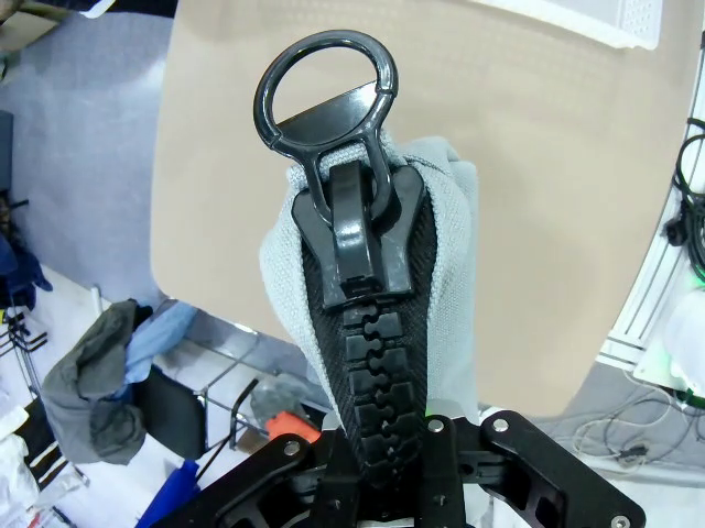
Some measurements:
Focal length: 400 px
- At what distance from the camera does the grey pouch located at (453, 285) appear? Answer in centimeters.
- 11.2cm
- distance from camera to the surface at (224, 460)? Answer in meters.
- 2.001m
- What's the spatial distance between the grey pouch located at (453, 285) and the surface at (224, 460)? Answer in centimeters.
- 230.3cm
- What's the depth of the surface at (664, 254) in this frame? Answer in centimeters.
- 46.1cm
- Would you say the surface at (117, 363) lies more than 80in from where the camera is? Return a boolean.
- false
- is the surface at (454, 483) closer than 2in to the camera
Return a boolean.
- false
